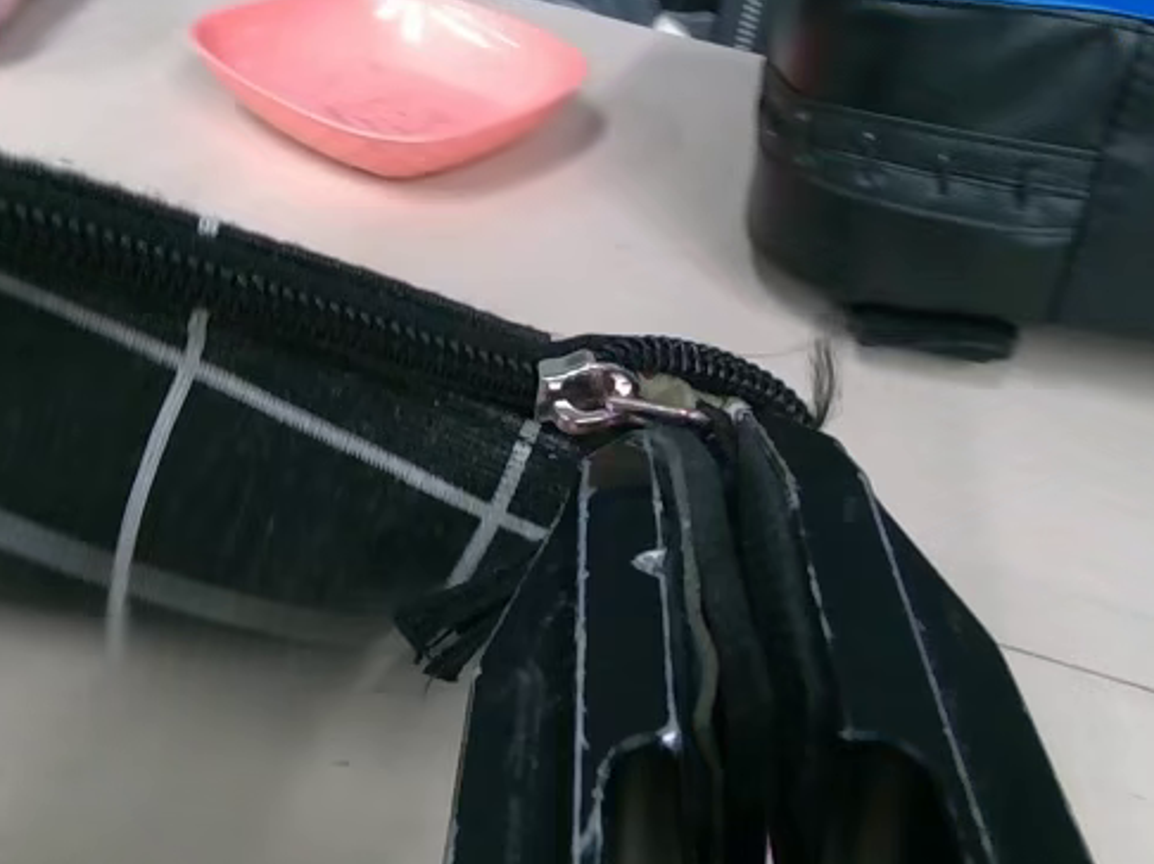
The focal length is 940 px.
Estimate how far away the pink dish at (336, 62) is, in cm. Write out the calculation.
Real span ≈ 14.3 cm
Opposite edges: (198, 22), (540, 122)
Apparent span = √((540 − 198)² + (122 − 22)²) = 356 px
Distance = focal length × real span / apparent span = 940 × 14.3 / 356 = 37.8 cm
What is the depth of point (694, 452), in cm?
8.3
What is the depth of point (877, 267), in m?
0.297
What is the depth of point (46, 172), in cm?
11.7
